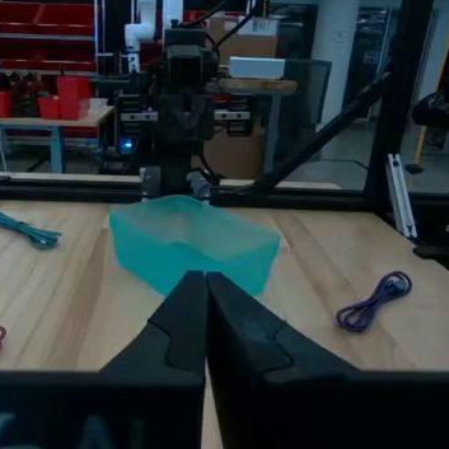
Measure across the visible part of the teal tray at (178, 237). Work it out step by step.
Real size ≈ 19.7 cm
Edge pixels: (115, 245), (279, 245)
Apparent size = 279 - 115 = 164 px
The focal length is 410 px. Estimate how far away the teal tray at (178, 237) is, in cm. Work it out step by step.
Distance = focal length × real size / apparent size = 410 × 19.7 / 164 = 49.2 cm
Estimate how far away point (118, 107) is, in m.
0.545
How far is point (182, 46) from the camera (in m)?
0.569
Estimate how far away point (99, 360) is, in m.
0.359
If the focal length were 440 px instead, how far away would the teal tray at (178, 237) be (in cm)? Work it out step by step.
Distance = focal length × real size / apparent size = 440 × 19.7 / 164 = 52.9 cm
